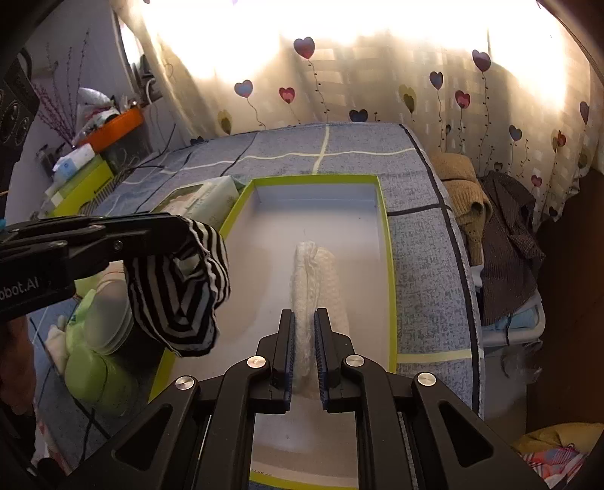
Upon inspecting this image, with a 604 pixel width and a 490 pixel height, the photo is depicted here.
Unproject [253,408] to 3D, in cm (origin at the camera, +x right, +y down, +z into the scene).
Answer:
(-1.6, 5.2, 6.6)

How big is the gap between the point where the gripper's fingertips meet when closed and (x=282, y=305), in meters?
0.065

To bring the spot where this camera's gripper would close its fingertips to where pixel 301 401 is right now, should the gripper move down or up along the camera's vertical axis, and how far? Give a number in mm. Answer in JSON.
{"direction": "down", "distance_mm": 62}

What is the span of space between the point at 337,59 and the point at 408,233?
0.470 metres

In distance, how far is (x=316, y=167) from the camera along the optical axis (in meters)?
0.332

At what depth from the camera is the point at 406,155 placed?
0.311 metres

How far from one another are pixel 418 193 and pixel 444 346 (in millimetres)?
180

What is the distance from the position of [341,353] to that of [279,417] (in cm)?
8.9

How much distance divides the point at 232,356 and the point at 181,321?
7.7cm

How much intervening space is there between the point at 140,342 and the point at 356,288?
199mm

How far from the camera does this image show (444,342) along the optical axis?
13.8 cm

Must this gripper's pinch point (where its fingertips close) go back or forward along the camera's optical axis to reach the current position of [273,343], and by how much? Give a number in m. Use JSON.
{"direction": "back", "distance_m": 0.035}

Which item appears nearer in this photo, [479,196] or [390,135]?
[479,196]

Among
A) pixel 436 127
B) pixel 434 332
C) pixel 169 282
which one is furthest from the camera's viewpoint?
pixel 436 127

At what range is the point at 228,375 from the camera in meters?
0.070

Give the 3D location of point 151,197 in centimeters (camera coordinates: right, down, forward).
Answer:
(-30.1, -11.8, 38.8)

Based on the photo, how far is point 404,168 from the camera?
286 millimetres

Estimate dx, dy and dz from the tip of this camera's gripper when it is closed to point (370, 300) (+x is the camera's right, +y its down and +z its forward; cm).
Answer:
(5.5, 0.0, 5.3)

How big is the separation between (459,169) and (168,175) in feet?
2.122

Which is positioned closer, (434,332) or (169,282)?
(169,282)

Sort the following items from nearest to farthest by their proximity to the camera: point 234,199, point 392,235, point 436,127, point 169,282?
point 169,282 < point 392,235 < point 234,199 < point 436,127

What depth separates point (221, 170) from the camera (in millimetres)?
392

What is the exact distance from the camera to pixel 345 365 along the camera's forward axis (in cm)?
7.6

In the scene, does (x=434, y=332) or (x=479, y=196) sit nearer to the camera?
(x=434, y=332)

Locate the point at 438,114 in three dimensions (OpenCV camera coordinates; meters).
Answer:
(0.338, -0.349, 0.418)

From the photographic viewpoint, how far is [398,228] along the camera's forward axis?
0.224 m

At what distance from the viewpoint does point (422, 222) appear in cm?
21.7
